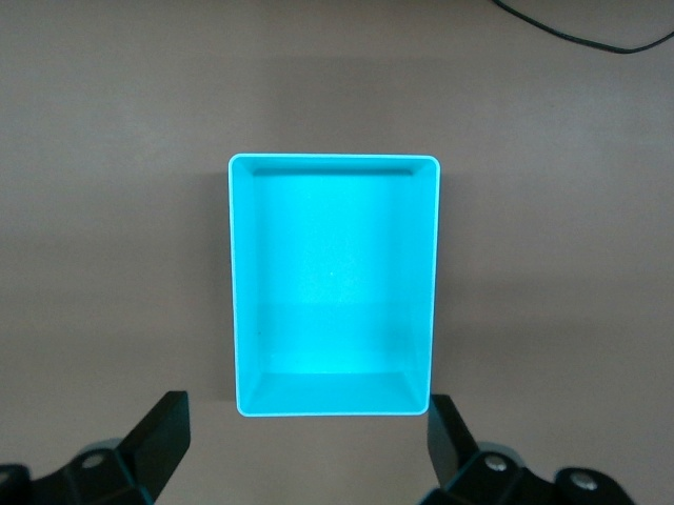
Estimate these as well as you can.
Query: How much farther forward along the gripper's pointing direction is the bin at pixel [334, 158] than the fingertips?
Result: 31.8 centimeters
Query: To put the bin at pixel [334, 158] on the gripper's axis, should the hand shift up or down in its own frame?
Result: up
